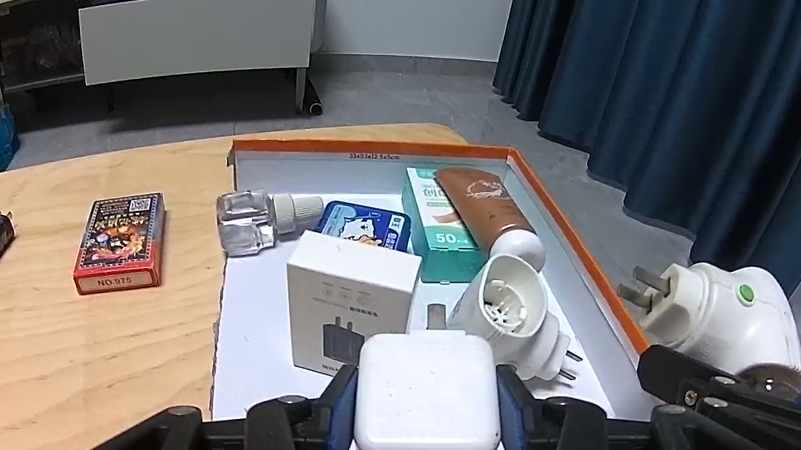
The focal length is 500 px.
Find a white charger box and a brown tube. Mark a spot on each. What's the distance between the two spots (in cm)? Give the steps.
White charger box: pixel (348, 304), depth ≈ 22.3 cm
Brown tube: pixel (482, 206), depth ≈ 31.5 cm
Offset across the image ≈ 8.9 cm
Depth offset = 31.5 - 22.3 = 9.2 cm
Distance = √(offset across the image² + depth offset²) = √(8.9² + 9.2²) = 12.8 cm
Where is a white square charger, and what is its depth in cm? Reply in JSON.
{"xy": [426, 397], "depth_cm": 13.1}
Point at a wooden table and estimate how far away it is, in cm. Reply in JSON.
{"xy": [27, 341], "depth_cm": 23.3}
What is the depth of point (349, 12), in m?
1.558
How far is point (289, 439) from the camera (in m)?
0.086
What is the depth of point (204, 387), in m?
0.244
